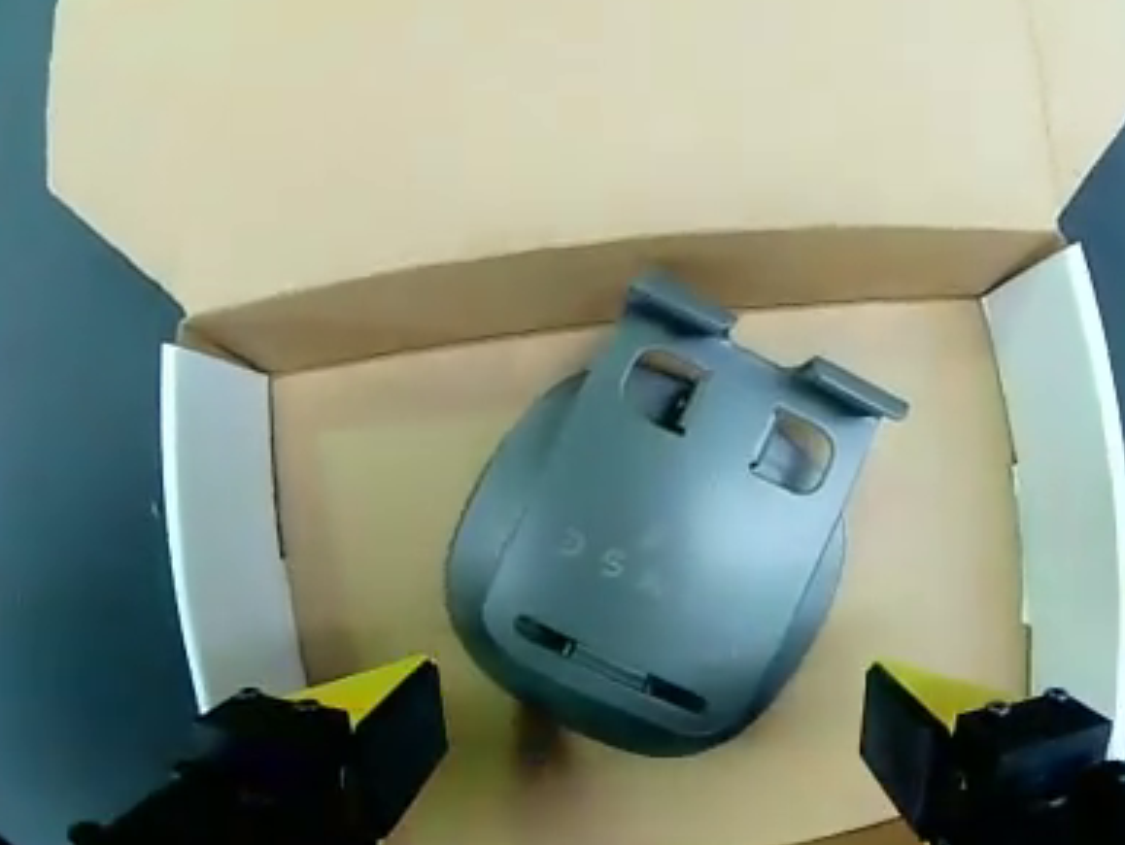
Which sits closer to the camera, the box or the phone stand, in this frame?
the box
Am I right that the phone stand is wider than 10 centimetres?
no
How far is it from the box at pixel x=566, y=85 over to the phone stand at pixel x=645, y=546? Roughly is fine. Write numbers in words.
eight centimetres
